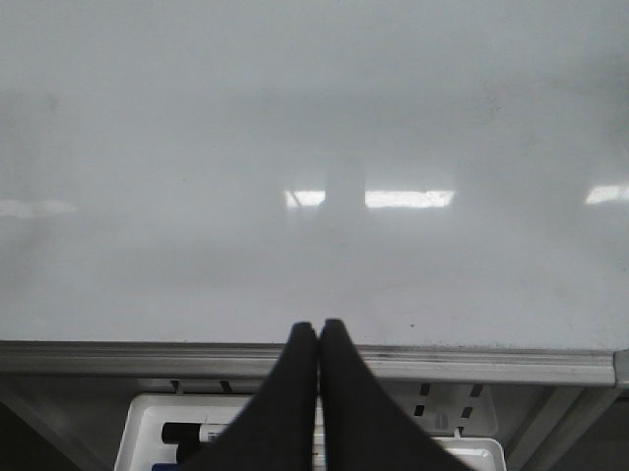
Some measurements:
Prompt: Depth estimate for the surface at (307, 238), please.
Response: Close to 10.2 in.

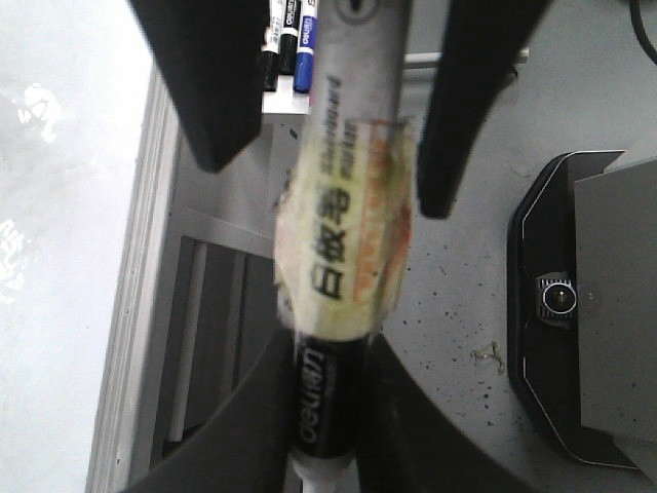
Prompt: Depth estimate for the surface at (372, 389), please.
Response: Close to 3.5 in.

